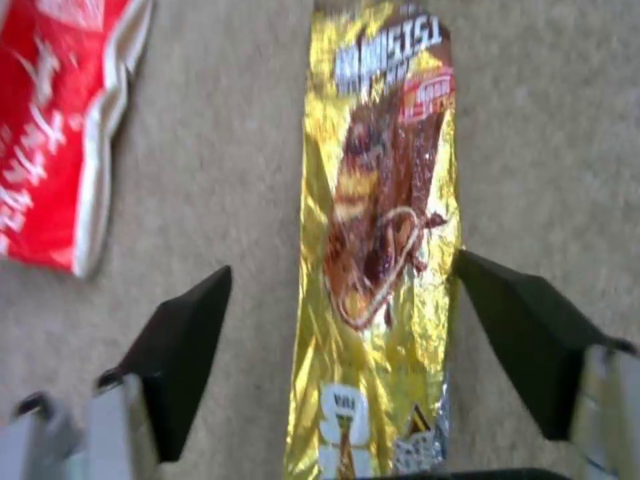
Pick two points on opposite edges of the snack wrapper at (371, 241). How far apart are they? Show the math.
Real size ~ 6.4 cm
Opposite edges: (301, 237), (459, 246)
Apparent size = sqrt((459 - 301)**2 + (246 - 237)**2) = 158 px
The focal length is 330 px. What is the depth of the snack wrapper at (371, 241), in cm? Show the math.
Depth = focal length * real size / apparent size = 330 * 6.4 / 158 = 13.4 cm
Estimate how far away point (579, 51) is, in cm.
15.9
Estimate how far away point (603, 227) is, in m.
0.133
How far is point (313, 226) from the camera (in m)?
0.145
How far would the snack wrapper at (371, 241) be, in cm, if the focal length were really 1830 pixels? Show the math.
Depth = focal length * real size / apparent size = 1830 * 6.4 / 158 = 74.1 cm
